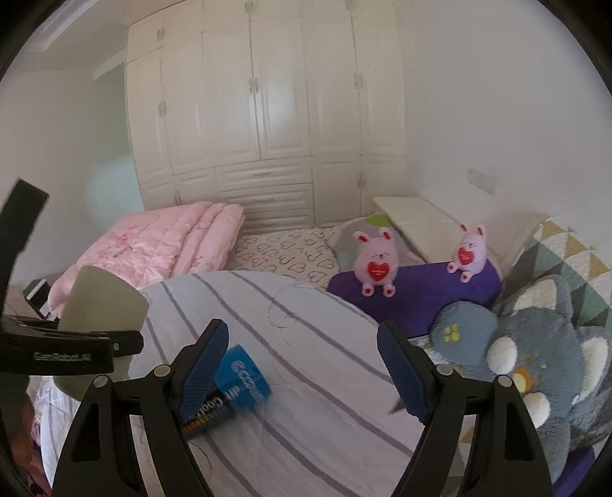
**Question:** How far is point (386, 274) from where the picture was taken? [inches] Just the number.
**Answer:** 21.8

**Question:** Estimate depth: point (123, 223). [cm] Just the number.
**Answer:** 127.4

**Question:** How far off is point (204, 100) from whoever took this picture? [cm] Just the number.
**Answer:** 143.3

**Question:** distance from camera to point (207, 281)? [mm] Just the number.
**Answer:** 416

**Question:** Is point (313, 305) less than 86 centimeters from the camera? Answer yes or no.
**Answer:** yes

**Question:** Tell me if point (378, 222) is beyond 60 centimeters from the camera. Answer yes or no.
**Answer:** yes

